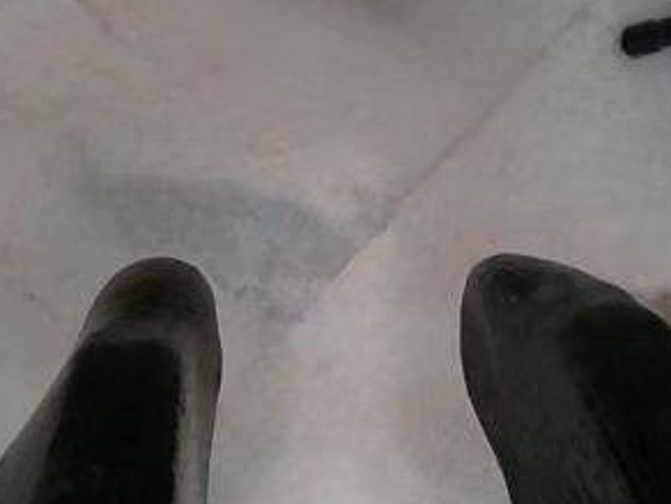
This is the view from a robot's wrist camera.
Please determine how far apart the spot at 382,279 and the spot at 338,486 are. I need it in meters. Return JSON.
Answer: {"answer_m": 0.150}
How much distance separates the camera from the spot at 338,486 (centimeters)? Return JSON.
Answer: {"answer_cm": 66.4}
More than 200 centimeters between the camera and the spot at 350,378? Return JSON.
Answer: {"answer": false}
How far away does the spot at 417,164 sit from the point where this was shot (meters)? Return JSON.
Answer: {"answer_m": 0.688}
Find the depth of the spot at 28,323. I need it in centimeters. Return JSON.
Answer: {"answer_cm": 64.9}
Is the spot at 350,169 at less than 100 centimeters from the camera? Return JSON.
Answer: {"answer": true}
